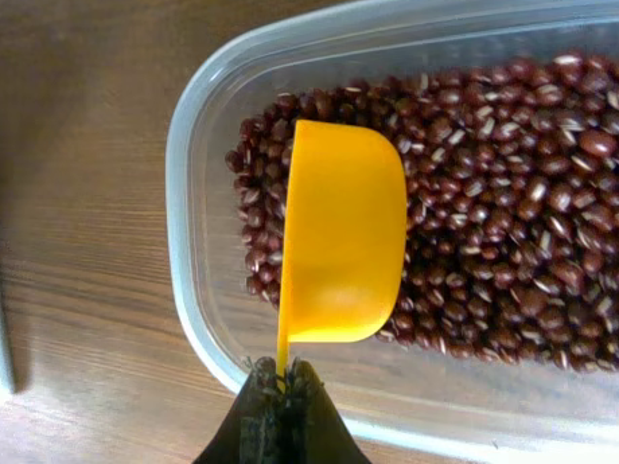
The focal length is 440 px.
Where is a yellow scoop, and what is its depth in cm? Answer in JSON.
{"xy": [345, 223], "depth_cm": 10.6}
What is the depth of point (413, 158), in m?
0.14
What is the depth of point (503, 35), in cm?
10.9
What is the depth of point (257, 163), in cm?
15.2
